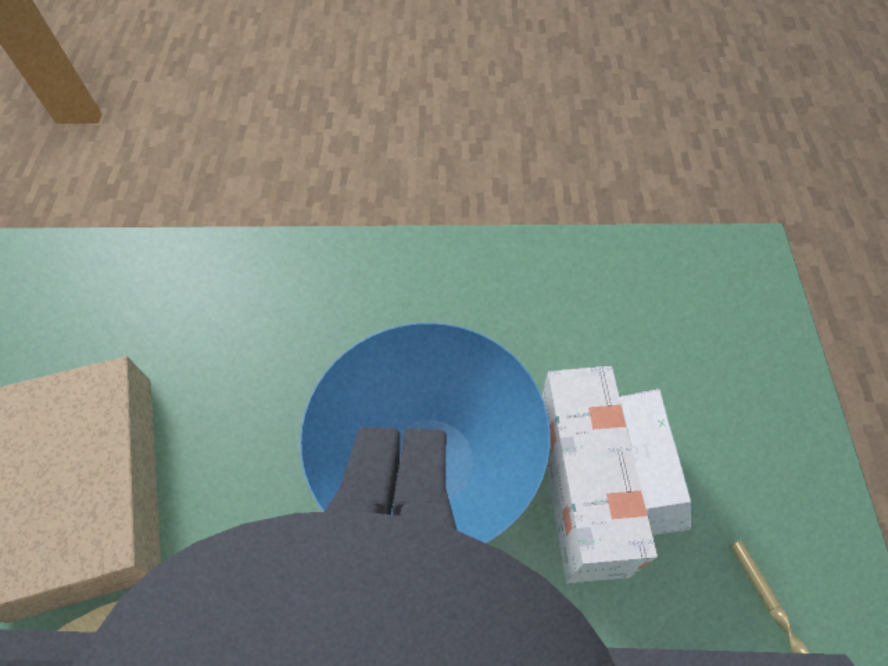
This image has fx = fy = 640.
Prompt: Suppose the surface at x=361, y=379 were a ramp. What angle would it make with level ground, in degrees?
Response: 55

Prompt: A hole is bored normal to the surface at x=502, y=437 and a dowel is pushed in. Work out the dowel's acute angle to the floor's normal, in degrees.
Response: 49

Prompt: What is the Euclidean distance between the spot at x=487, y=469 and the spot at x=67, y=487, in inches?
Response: 10

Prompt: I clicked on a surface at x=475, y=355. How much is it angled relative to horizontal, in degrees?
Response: 58

